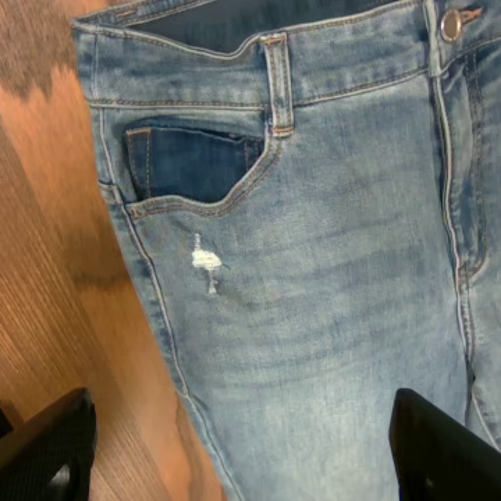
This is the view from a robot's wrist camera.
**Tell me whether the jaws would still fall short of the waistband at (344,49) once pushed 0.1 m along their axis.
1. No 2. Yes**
2

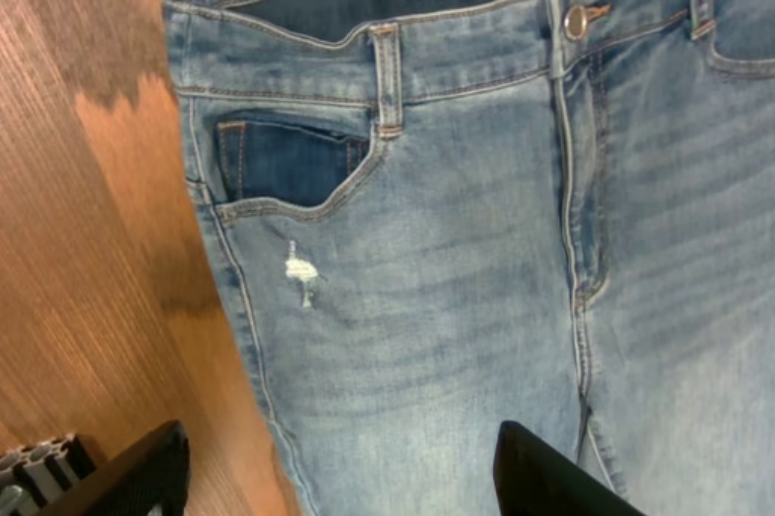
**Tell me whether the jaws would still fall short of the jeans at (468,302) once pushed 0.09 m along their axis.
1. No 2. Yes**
2

